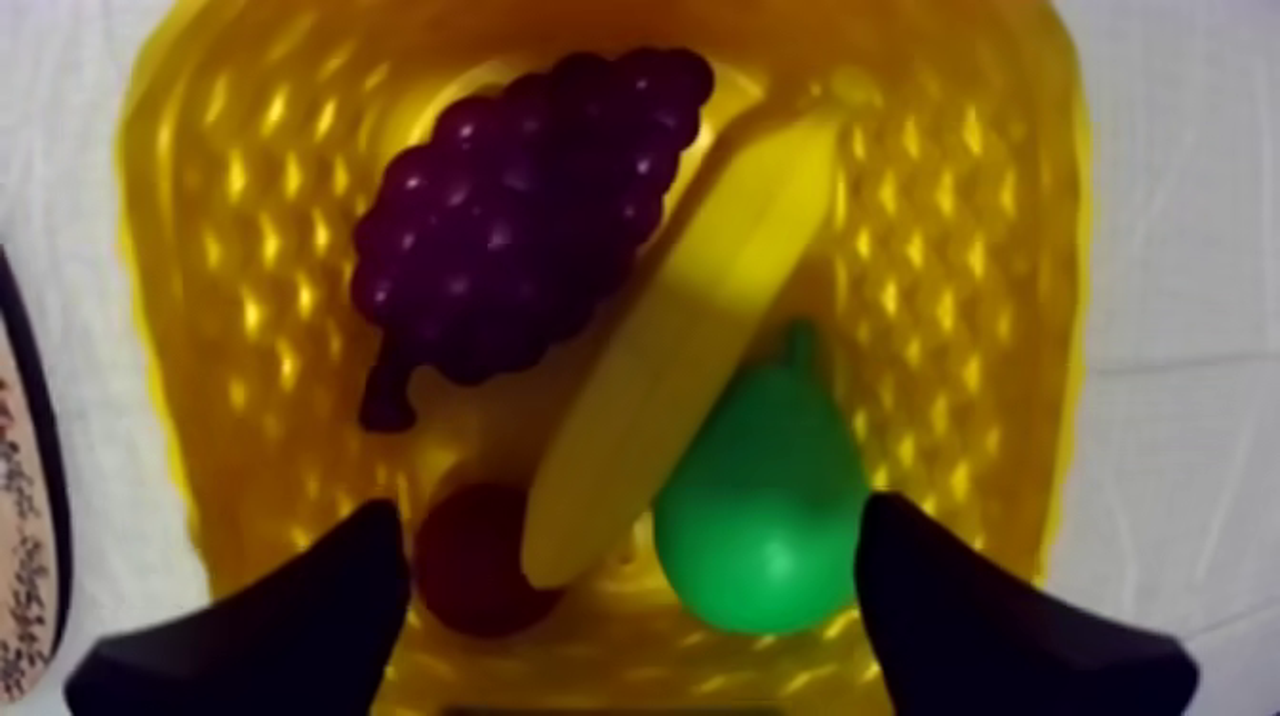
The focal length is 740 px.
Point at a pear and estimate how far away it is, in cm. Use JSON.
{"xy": [762, 517], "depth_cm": 18.7}
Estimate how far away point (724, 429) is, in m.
0.201
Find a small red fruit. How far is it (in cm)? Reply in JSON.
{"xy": [479, 564], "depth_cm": 19.9}
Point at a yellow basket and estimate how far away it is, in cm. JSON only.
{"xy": [189, 286], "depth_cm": 11.4}
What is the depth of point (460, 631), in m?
0.205
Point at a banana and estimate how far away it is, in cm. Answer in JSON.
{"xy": [667, 362], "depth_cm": 18.7}
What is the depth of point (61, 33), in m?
0.172
